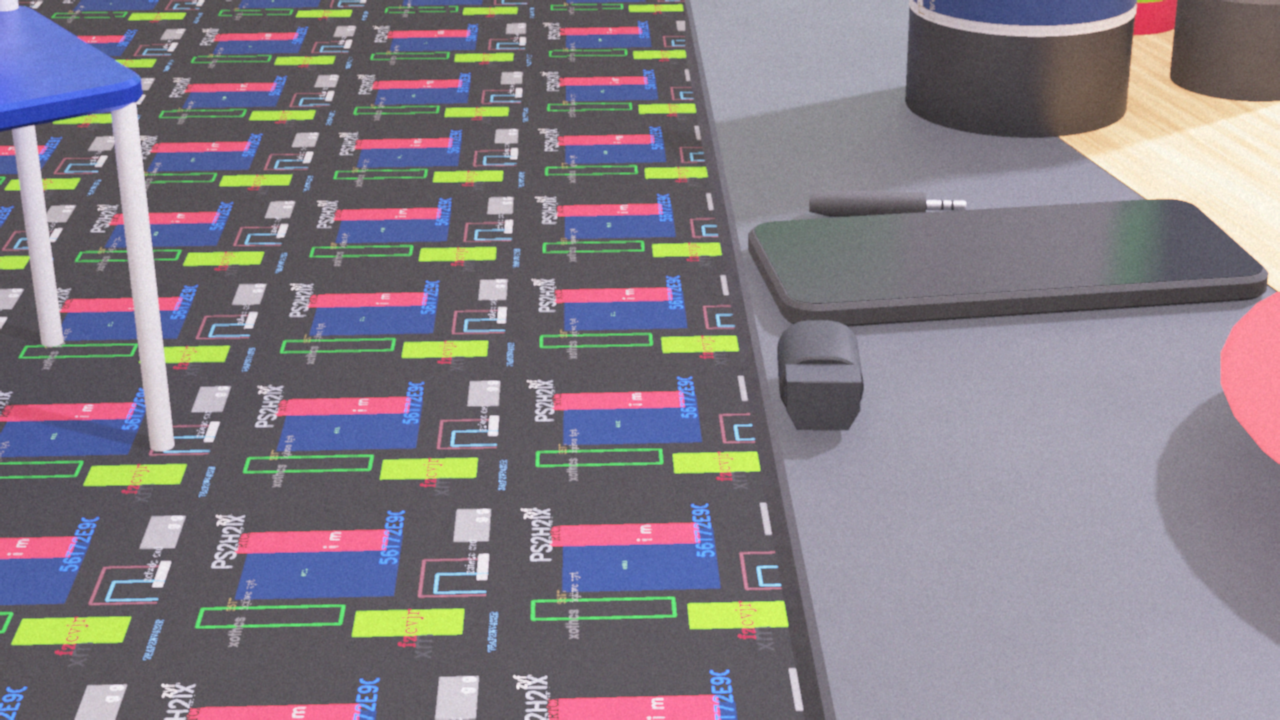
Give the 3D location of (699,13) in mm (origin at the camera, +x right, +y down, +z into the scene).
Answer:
(28, -161, 973)

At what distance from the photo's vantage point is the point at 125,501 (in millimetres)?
2405

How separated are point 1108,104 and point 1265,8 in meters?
0.078

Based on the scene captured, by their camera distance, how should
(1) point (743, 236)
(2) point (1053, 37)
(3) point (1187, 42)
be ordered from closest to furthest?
(1) point (743, 236) < (2) point (1053, 37) < (3) point (1187, 42)

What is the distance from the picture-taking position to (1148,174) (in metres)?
0.762

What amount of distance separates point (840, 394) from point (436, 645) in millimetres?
1599

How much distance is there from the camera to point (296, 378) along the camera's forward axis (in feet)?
8.882

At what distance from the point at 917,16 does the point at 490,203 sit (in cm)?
251.1

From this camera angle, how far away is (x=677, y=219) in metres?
3.227

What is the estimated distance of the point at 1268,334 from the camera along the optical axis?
58.0 cm

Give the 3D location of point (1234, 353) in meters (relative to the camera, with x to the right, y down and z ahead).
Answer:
(0.160, -0.002, 0.563)

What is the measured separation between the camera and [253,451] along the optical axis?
8.260 ft

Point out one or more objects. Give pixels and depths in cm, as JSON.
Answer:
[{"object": "phone", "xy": [1001, 262], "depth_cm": 66.3}]

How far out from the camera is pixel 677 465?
247.5cm

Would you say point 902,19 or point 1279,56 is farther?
point 902,19

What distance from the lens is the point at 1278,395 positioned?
55.1cm

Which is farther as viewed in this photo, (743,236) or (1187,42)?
(1187,42)

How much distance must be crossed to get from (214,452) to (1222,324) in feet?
6.574
